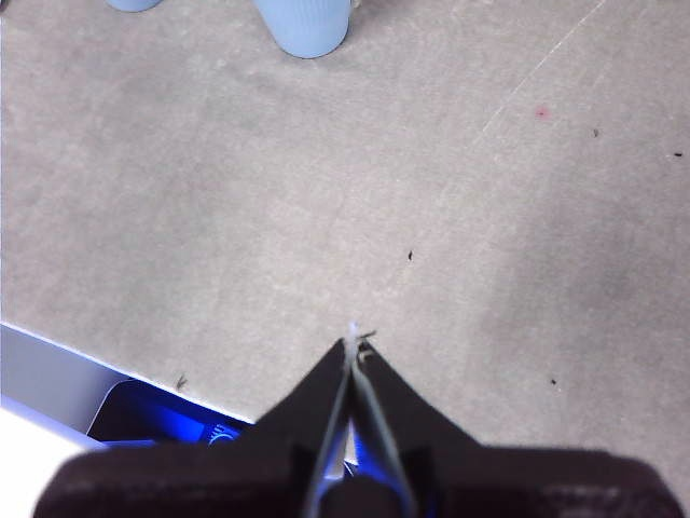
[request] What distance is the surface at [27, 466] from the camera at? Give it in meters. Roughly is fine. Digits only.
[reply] 0.30
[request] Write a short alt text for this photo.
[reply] A dark robot gripper points over a speckled grey surface scattered with small dark bits, with light blue objects at the top edge.
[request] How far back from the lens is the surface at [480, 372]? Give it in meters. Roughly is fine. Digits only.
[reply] 0.29
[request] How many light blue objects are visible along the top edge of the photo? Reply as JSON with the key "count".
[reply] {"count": 2}
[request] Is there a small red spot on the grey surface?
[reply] Yes, there is.
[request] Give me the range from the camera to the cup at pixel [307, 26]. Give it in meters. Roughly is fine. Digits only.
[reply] 0.31
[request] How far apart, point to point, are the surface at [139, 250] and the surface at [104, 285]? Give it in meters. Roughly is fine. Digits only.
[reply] 0.03
